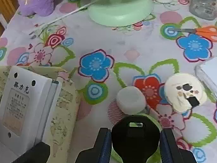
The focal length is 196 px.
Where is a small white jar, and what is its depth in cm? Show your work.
Location: (130, 101)
Edges: (118, 105), (144, 96)
Size in the image = √((144 − 118)² + (105 − 96)²) = 28 px
Physical size ≈ 4.7 cm
Depth = focal length × physical size / size in the image = 196 × 4.7 / 28 = 32.9 cm
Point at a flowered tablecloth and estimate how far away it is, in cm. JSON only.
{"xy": [200, 141], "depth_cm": 30.7}
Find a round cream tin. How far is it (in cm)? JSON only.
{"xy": [184, 92], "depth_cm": 34.8}
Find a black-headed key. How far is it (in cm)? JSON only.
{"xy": [134, 141], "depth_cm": 11.8}
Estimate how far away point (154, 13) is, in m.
0.478
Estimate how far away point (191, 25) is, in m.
0.452
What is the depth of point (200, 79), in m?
0.370
